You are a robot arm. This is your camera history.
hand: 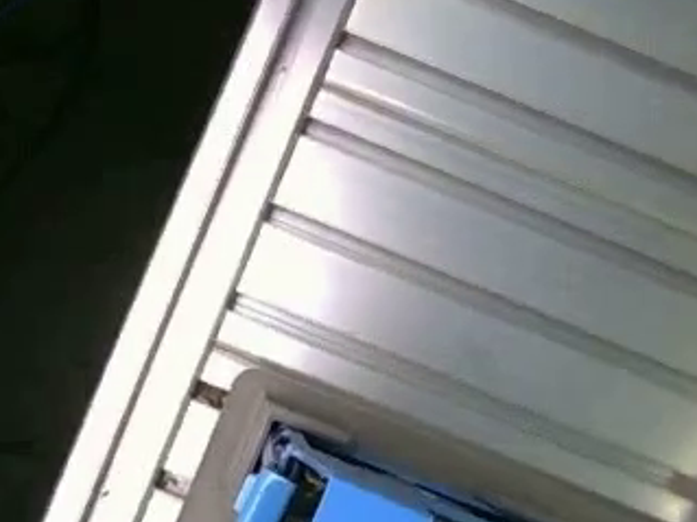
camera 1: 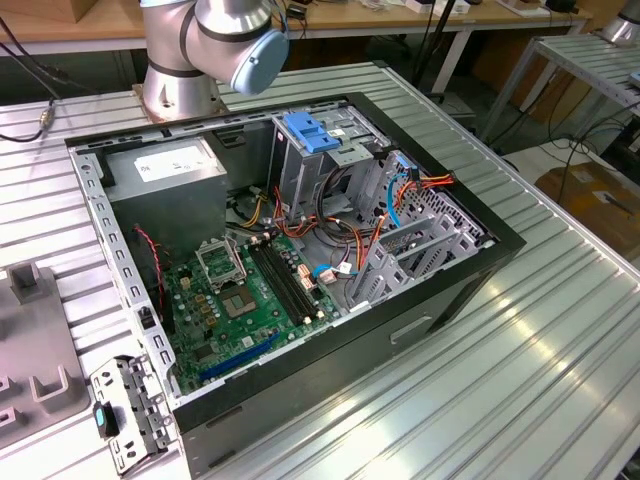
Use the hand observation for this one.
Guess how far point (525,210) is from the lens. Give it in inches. 14.7 in
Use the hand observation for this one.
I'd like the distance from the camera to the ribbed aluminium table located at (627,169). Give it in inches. 14.9 in
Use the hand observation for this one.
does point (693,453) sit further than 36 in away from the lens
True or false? False
